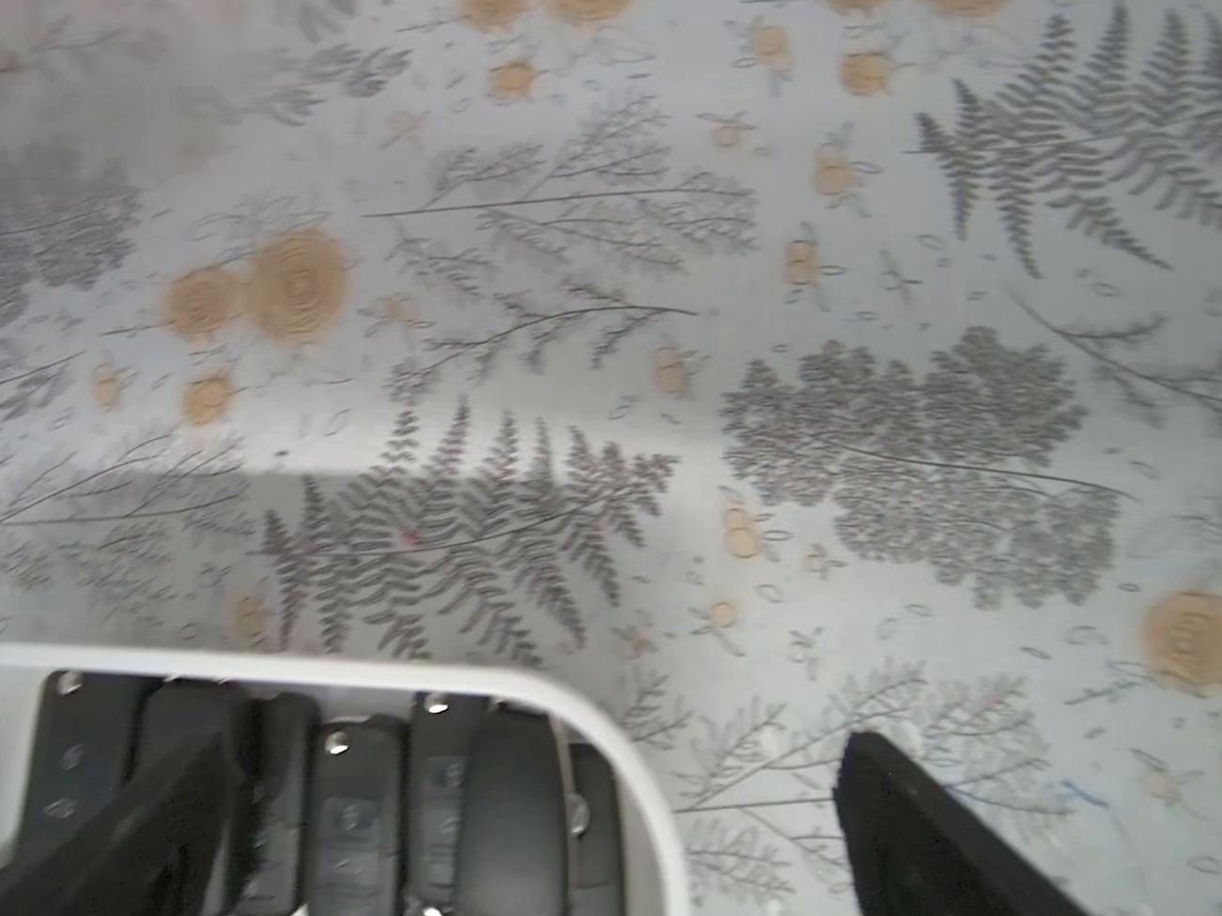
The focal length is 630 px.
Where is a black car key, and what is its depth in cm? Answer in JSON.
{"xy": [349, 851], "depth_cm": 20.2}
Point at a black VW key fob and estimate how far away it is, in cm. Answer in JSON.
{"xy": [269, 903], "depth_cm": 20.4}
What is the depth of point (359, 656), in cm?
23.2
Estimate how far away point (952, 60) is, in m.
0.244
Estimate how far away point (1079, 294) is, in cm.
22.4
